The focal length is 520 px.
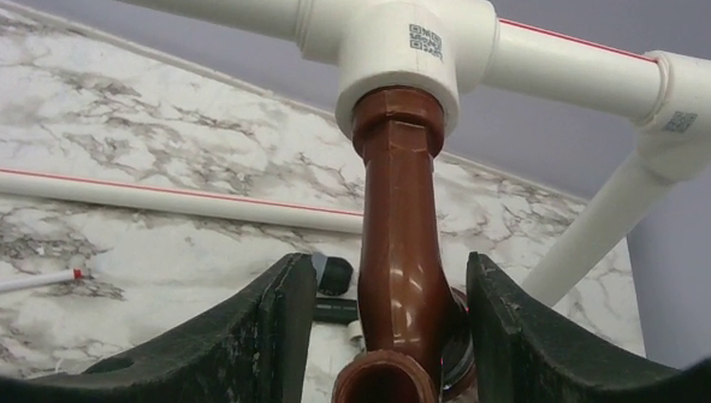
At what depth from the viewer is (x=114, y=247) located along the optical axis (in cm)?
52.4

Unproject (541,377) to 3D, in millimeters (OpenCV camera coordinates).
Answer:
(24, 23, 66)

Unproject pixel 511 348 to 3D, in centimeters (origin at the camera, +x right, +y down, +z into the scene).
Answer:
(2.5, 2.3, 8.0)

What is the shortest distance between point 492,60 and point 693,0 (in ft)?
1.547

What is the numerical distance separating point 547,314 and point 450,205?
0.571m

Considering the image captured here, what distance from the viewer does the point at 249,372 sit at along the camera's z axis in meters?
0.091

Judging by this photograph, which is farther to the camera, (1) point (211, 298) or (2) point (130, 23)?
(2) point (130, 23)

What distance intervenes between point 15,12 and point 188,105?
0.846ft

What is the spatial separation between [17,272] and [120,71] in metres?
0.292

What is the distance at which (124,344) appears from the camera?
1.537ft

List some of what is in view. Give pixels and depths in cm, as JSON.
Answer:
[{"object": "reddish-brown faucet", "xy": [401, 219], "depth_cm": 12.8}, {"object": "T-fitting", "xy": [414, 39], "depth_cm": 15.2}, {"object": "thin red-tipped stick", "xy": [3, 290], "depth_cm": 47.4}]

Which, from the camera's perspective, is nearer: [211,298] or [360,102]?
[360,102]

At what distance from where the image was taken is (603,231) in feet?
0.848

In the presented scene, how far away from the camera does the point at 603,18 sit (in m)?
0.540

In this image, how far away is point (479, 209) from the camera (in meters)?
0.665

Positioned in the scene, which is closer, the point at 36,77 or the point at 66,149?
the point at 66,149

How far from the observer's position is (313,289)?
14.8cm

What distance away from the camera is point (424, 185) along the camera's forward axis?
136 mm
